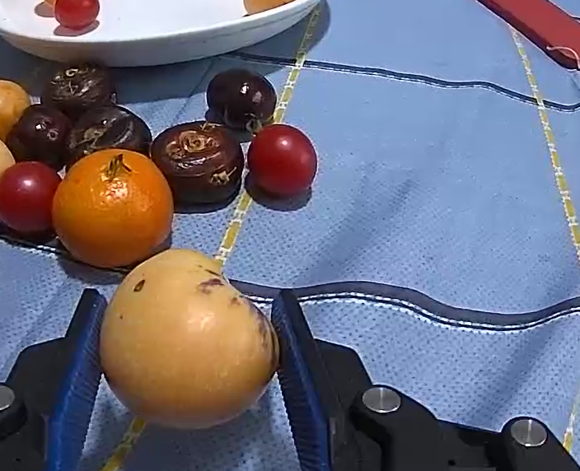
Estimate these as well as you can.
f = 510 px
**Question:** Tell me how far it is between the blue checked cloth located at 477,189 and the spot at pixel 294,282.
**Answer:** 103 millimeters

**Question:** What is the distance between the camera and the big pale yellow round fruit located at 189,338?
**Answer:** 98 millimeters

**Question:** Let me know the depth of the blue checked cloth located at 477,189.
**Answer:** 229 millimeters

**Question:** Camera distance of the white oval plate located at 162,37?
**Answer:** 233 millimeters

